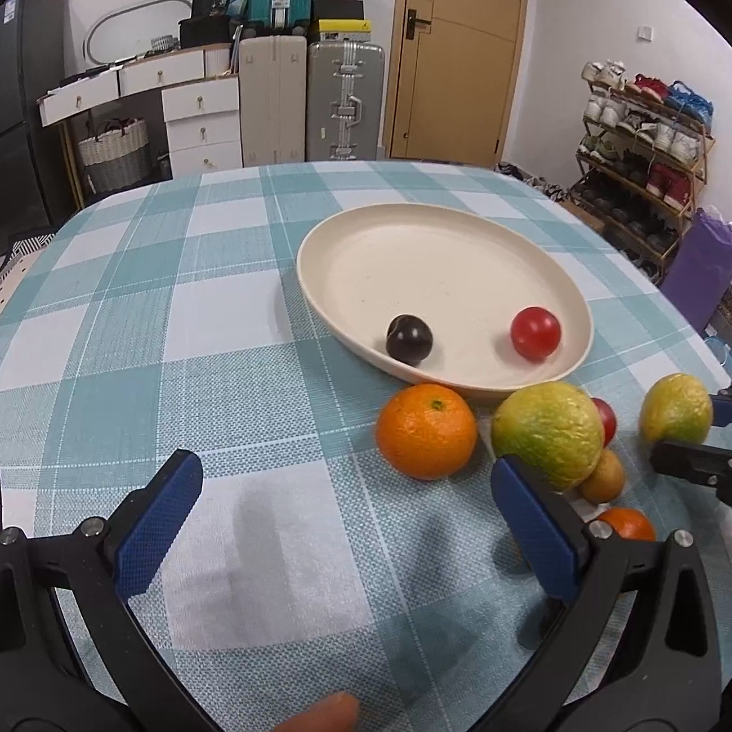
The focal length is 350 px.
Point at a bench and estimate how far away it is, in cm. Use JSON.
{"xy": [130, 316], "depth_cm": 23.2}
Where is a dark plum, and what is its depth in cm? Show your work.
Location: (409, 339)
Opposite edges: (388, 329), (430, 350)
Size in pixels = sqrt((430 - 388)**2 + (350 - 329)**2) = 47 px
Physical size ~ 2.8 cm
Distance = focal length * physical size / size in pixels = 350 * 2.8 / 47 = 20.9 cm
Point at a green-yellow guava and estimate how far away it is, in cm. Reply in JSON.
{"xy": [550, 433], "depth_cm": 12.7}
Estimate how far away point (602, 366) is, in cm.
22.1
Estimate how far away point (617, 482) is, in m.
0.132
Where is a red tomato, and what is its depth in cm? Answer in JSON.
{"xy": [535, 332], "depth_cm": 19.8}
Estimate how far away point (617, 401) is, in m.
0.197
